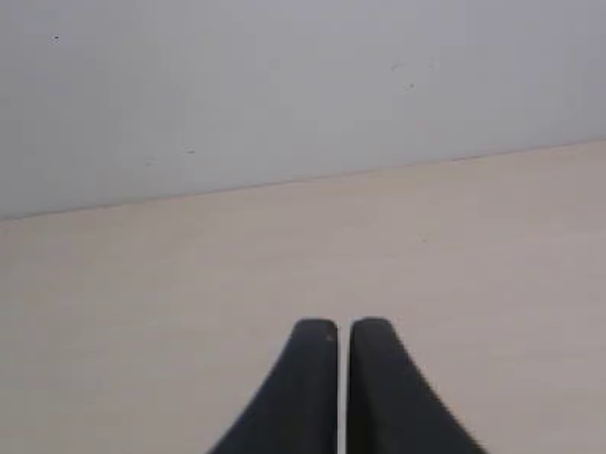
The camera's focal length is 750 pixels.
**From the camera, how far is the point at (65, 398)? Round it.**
Roughly 48 cm.

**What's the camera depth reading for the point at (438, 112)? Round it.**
Roughly 69 cm.

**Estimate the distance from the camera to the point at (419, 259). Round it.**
Roughly 57 cm.

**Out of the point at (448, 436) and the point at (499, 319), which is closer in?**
The point at (448, 436).

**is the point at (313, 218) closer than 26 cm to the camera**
No.

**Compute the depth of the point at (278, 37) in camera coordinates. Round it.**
Roughly 64 cm.

